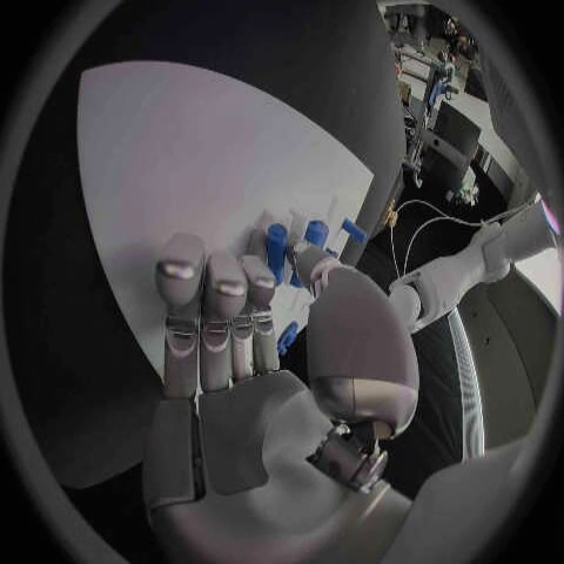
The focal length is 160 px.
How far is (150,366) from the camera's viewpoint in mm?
105

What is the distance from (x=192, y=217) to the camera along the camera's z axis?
0.261 feet

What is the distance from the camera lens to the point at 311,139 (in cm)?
11.0

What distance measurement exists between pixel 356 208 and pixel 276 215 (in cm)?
21.9

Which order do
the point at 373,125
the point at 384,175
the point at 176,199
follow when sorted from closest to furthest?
the point at 176,199 < the point at 373,125 < the point at 384,175

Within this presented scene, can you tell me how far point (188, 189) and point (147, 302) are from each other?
0.063 metres

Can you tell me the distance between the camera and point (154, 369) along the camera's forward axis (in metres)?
0.110

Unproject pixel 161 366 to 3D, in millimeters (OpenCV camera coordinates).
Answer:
(-107, 62, 114)

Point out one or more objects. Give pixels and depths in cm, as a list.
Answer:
- blue peg (277, 243): 11.6 cm

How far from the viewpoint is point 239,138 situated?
73mm

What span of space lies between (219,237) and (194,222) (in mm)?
21

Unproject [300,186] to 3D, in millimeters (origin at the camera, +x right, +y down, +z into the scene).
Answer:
(20, -68, 131)

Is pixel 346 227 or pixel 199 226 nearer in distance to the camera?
pixel 199 226

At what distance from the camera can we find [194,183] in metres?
0.071

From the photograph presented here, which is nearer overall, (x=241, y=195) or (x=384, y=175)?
(x=241, y=195)

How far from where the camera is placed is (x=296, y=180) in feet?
0.404

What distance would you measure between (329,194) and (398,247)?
289.4cm

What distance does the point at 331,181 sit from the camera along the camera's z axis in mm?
162
